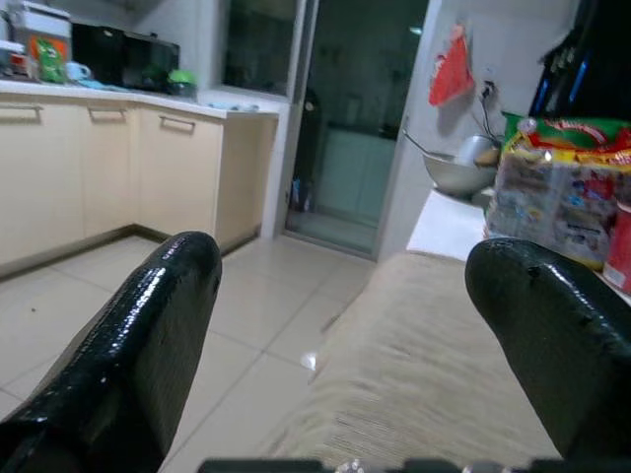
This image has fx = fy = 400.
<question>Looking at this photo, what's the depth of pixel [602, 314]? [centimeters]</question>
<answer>6.4 cm.</answer>
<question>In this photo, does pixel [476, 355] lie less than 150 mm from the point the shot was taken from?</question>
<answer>No.</answer>
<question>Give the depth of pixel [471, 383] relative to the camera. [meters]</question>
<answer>0.222 m.</answer>
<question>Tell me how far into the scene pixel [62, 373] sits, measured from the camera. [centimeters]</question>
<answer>5.6 cm.</answer>
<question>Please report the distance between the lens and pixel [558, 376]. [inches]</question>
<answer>2.8 in.</answer>
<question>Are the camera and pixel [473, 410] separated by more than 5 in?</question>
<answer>Yes.</answer>
